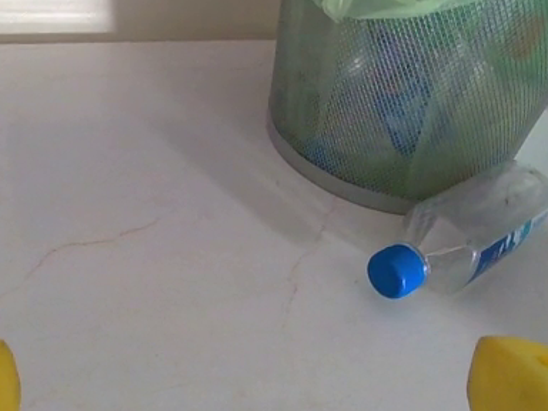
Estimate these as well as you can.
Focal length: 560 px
Answer true or false: the bottle at pixel (458, 231) would be the shorter one if set beside the blue cap at pixel (396, 267). Return JSON. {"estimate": "false"}
Claim one: the blue cap at pixel (396, 267) is longer than the bottle at pixel (458, 231). Claim two: the blue cap at pixel (396, 267) is shorter than the bottle at pixel (458, 231). Which one can be rejected, claim two or claim one? Return JSON. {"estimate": "claim one"}
Does the blue cap at pixel (396, 267) fall inside the left half of the frame? Return JSON. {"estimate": "no"}
